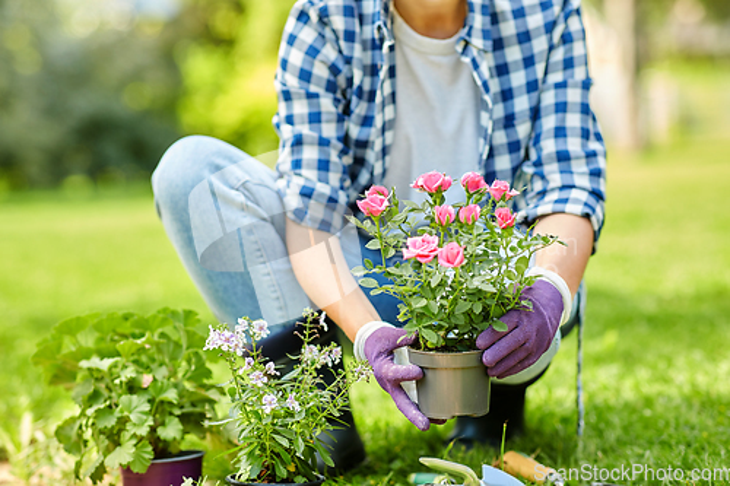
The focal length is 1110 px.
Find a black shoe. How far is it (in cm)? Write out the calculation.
Pixel: (494, 419)
Edge pixels: (456, 444), (526, 388)
Size in the image = √((526 − 456)² + (444 − 388)²) = 90 px
Real size ≈ 15.0 cm
Distance = focal length × real size ÷ size in the image = 1110 × 15.0 ÷ 90 = 185.0 cm
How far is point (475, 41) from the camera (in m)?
1.733
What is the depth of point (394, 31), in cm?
177.6
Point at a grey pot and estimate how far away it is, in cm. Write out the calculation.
Pixel: (451, 384)
Edge pixels: (409, 359), (488, 403)
Size in the image = √((488 − 409)² + (403 − 359)²) = 90 px
Real size ≈ 11.4 cm
Distance = focal length × real size ÷ size in the image = 1110 × 11.4 ÷ 90 = 140.6 cm
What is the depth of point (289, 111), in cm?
171.5
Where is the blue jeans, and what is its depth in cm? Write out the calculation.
Pixel: (251, 238)
Edge pixels: (152, 186), (529, 378)
Size in the image = √((529 − 152)² + (378 − 186)²) = 423 px
Real size ≈ 64.1 cm
Distance = focal length × real size ÷ size in the image = 1110 × 64.1 ÷ 423 = 168.2 cm
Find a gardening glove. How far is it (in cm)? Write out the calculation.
Pixel: (527, 327)
Edge pixels: (489, 375), (564, 280)
Size in the image = √((564 − 489)² + (375 − 280)²) = 121 px
Real size ≈ 15.6 cm
Distance = focal length × real size ÷ size in the image = 1110 × 15.6 ÷ 121 = 143.1 cm
